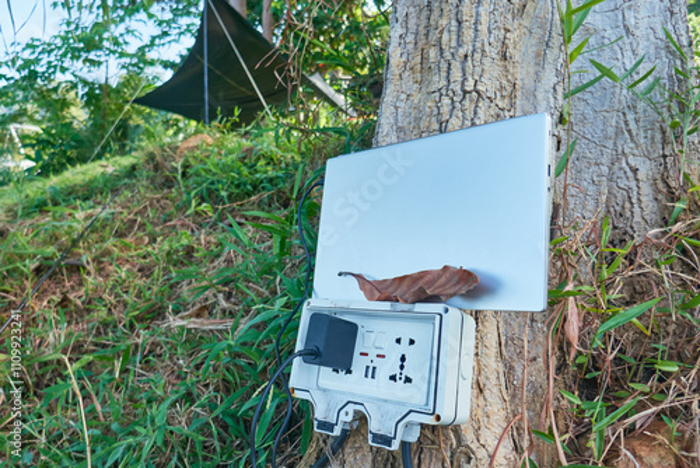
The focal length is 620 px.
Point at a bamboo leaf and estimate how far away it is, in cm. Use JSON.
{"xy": [625, 318], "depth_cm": 71.3}
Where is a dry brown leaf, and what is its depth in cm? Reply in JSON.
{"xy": [417, 285], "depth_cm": 66.8}
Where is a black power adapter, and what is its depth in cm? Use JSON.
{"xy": [331, 341], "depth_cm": 67.4}
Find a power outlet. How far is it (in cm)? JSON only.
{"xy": [392, 369], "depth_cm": 65.3}
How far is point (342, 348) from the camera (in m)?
0.676
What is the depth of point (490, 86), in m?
0.827
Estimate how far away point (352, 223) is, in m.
0.776
